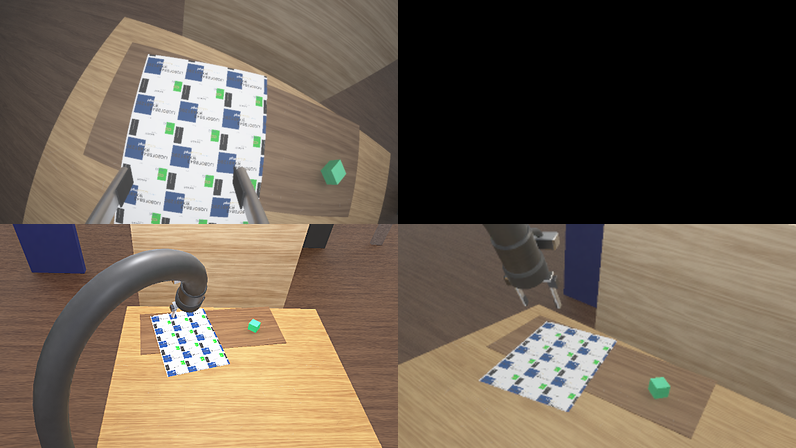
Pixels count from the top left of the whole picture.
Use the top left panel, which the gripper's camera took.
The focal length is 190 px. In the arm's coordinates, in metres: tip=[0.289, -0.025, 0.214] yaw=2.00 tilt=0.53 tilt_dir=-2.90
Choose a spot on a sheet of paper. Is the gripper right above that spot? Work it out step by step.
Sheet of paper: pixel (193, 142)
Where the gripper would land: (179, 168)
Offset right in the image ≈ 0.021 m
Offset up in the image ≈ 0.038 m
Image right, in the arm's axes = (cos(yaw), sin(yaw)) = (cos(2.00), sin(2.00)) = (-0.416, 0.909)
Image up, in the arm's axes = (-sin(yaw), cos(yaw)) = (-0.909, -0.416)
Move = offset right * image right + offset up * image up = 0.021 * (-0.416, 0.909) + 0.038 * (-0.909, -0.416) = (-0.043, 0.003) m
Target = tip + move = (0.289, -0.025) + (-0.043, 0.003) = (0.246, -0.022) m
Distance to move = sqrt((-0.043)^2 + 0.003^2) = 0.043 m
Lined up (within 0.02 m)? 0.043 >= 0.02, so no
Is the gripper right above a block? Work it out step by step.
Block: pixel (333, 172)
Where the gripper would land: (179, 168)
Offset right in the image ≈ 0.256 m
Offset up in the image ≈ -0.028 m
Image right, in the arm's axes = (cos(yaw), sin(yaw)) = (cos(2.00), sin(2.00)) = (-0.416, 0.909)
Image up, in the arm's axes = (-sin(yaw), cos(yaw)) = (-0.909, -0.416)
Move = offset right * image right + offset up * image up = 0.256 * (-0.416, 0.909) + (-0.028) * (-0.909, -0.416) = (-0.081, 0.244) m
Target = tip + move = (0.289, -0.025) + (-0.081, 0.244) = (0.208, 0.219) m
Distance to move = sqrt((-0.081)^2 + 0.244^2) = 0.257 m
Lined up (within 0.02 m)? 0.257 >= 0.02, so no
